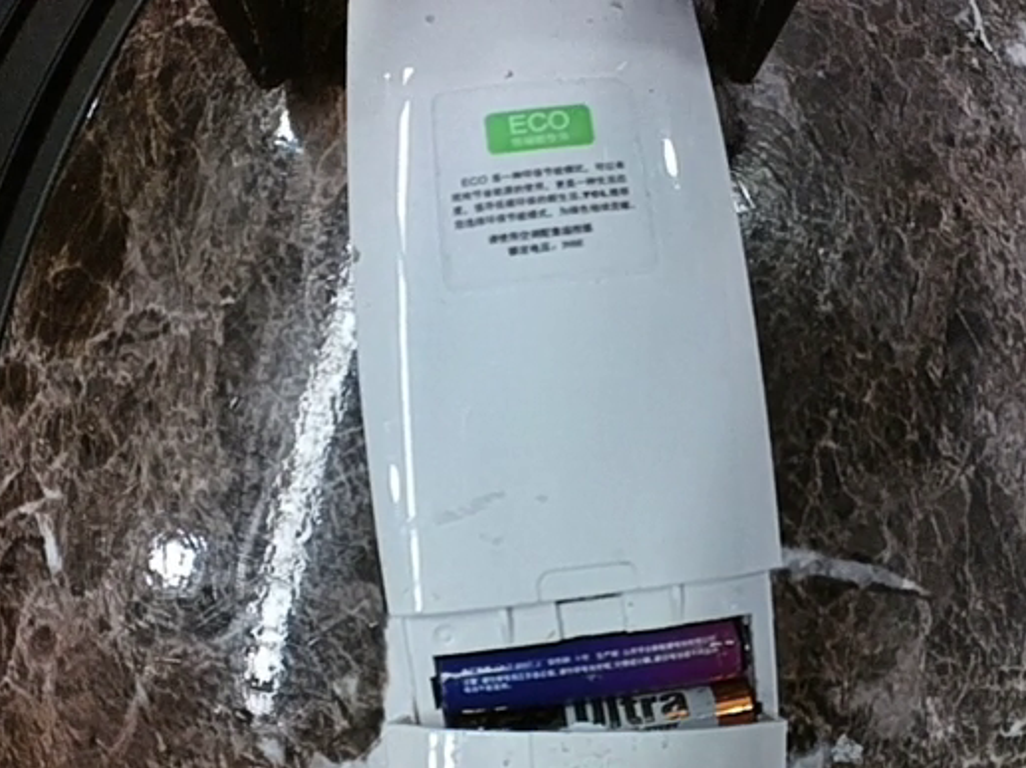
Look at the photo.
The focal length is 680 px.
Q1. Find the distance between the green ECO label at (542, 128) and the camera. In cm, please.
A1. 8.6 centimeters

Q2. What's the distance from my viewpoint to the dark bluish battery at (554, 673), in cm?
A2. 8.8 centimeters

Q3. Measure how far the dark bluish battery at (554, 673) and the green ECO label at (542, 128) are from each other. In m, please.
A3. 0.075 meters

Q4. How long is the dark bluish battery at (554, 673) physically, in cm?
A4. 4.1 centimeters

